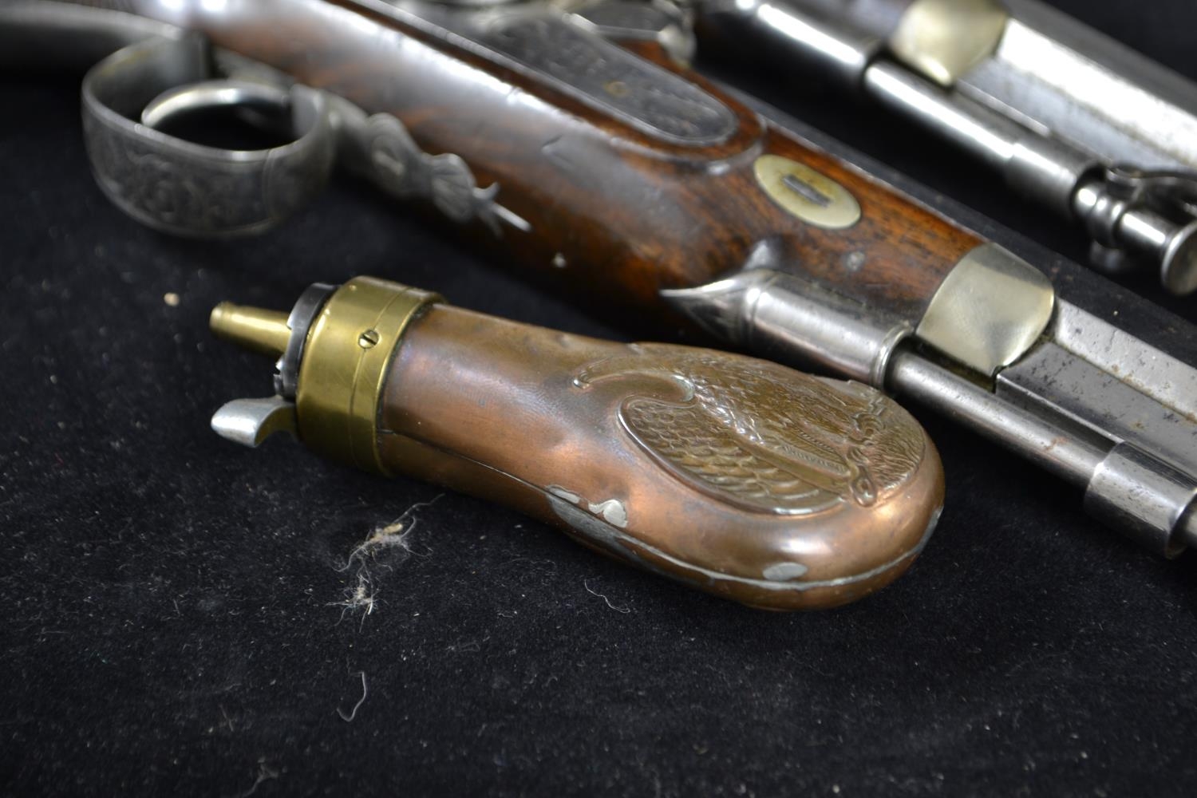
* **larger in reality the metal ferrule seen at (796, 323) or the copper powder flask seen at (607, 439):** The copper powder flask.
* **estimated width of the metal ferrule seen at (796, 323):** 1.3 cm.
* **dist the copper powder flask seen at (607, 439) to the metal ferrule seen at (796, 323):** 5.0 cm.
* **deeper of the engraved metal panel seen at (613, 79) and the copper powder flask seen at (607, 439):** The engraved metal panel.
